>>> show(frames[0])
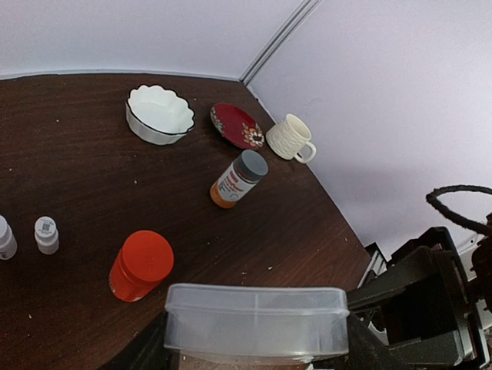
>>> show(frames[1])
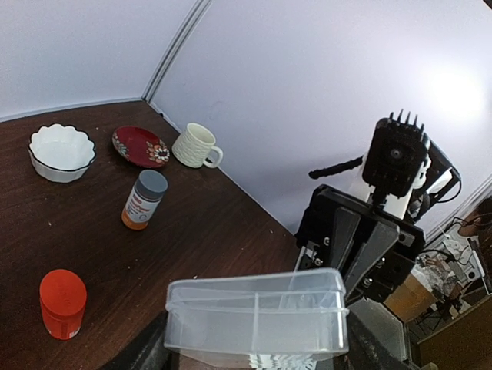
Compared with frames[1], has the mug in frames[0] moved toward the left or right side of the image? right
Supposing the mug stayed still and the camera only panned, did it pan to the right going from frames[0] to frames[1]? yes
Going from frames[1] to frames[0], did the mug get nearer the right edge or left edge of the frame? right edge
